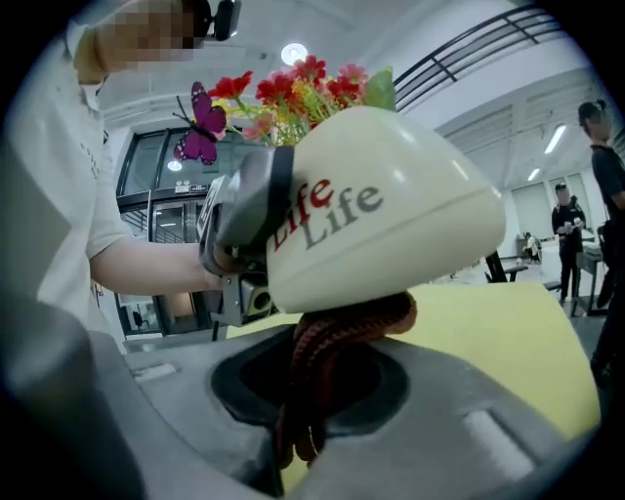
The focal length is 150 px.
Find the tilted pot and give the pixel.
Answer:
(391, 215)

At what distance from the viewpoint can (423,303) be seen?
0.532 m

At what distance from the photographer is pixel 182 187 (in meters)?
2.115

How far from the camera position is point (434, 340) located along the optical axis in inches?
11.51

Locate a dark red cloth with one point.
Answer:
(337, 337)

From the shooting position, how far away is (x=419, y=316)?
0.438m
